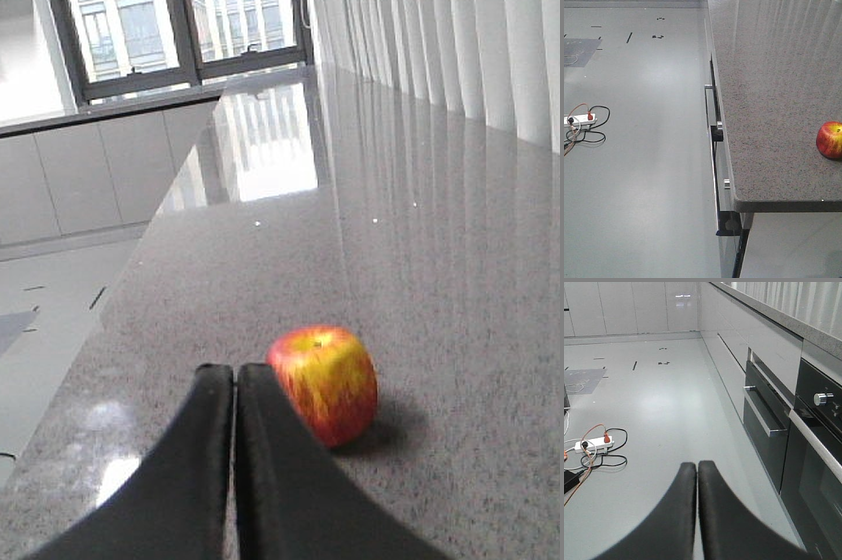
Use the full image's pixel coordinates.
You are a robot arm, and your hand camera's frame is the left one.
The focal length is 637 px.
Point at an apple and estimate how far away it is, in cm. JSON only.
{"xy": [324, 383], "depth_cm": 39.0}
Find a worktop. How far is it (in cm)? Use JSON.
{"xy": [495, 347], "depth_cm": 49.7}
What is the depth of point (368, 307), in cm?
60.8
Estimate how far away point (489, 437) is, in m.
0.398
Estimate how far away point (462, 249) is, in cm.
70.6
